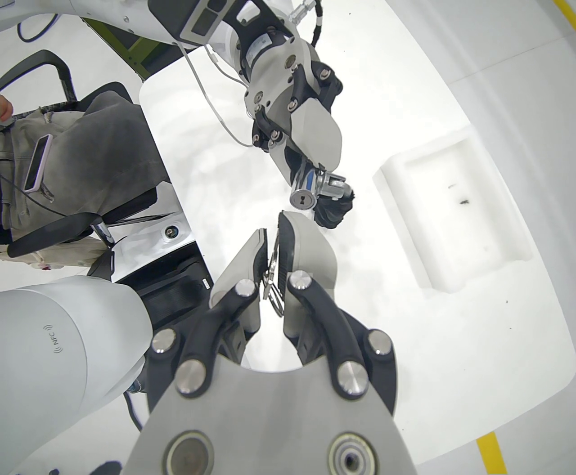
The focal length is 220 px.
Operator: does pixel <150, 86> sit further than 9.2 inches away from the lens
Robot: Yes
Operator: Check whether pixel <485, 199> lies at a greater depth than pixel <48, 297>.
Robot: Yes
Operator: Say which is nearer to the lens: pixel <438, 253> or pixel <395, 50>. Tell me briefly.
Robot: Pixel <438, 253>.
